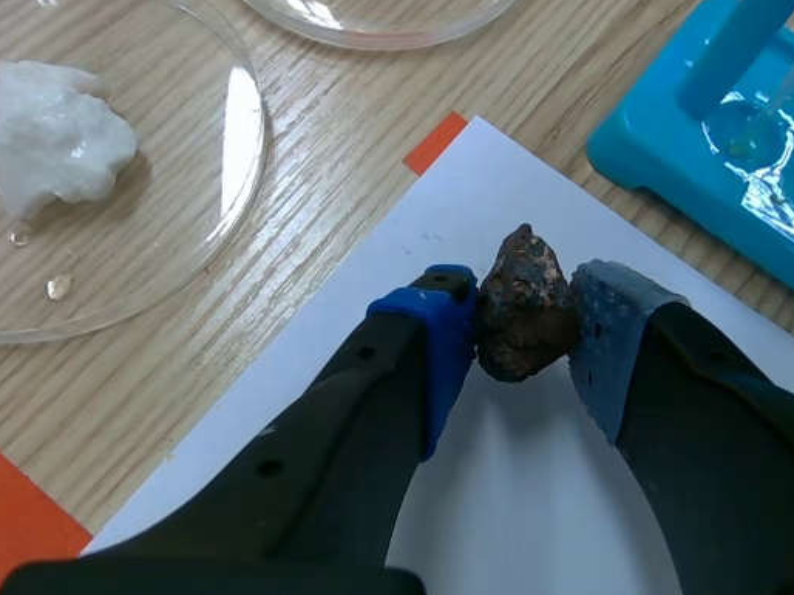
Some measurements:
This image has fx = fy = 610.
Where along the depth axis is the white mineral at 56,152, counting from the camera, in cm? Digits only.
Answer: 11.8
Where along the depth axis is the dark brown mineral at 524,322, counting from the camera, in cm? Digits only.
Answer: 11.5
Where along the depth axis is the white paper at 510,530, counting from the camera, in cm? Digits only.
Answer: 11.6
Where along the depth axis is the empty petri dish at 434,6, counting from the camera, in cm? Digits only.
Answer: 15.6
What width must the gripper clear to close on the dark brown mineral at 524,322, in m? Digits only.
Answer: 0.020
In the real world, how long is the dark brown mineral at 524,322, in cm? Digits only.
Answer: 3.1
